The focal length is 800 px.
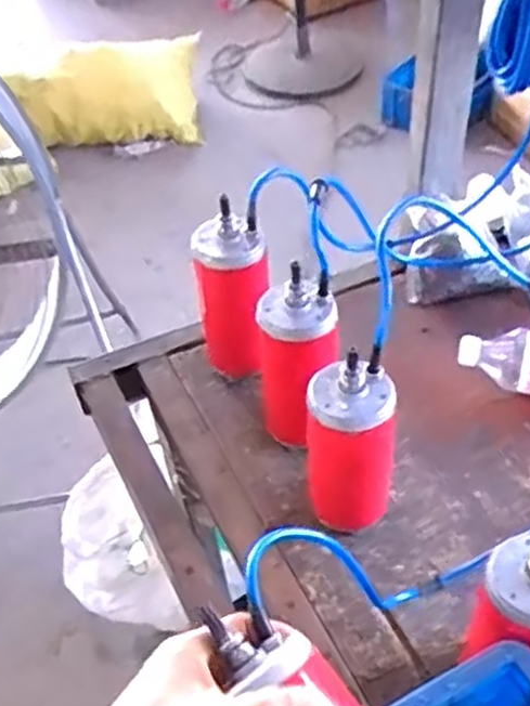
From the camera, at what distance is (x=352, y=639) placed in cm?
69.3

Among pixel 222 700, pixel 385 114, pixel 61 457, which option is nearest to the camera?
pixel 222 700

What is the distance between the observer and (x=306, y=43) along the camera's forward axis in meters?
2.783

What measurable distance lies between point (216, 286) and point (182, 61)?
1.912 m

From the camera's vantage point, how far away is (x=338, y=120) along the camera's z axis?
9.265ft

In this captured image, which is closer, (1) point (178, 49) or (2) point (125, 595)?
(2) point (125, 595)

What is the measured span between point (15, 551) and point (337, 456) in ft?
3.685

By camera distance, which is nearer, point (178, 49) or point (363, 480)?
point (363, 480)

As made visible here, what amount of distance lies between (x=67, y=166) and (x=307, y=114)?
84.1cm

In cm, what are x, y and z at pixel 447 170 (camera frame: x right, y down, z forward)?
(21.9, -21.4, 98.5)

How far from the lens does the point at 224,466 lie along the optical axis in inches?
32.85

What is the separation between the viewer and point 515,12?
68.4 cm

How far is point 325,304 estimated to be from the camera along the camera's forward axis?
0.757 metres

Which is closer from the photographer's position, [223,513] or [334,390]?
[334,390]

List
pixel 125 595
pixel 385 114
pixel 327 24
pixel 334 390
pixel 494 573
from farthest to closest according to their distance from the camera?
1. pixel 327 24
2. pixel 385 114
3. pixel 125 595
4. pixel 334 390
5. pixel 494 573

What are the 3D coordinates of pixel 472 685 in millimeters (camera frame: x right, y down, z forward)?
(143, 229, 519)

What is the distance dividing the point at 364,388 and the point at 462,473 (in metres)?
0.210

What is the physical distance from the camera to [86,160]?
253.1 centimetres

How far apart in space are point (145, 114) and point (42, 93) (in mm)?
309

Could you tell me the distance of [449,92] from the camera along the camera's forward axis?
90.0 cm

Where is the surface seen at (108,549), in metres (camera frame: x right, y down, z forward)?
(-0.264, 0.335, 1.346)

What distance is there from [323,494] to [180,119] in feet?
6.924

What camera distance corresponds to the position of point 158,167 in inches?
104.89
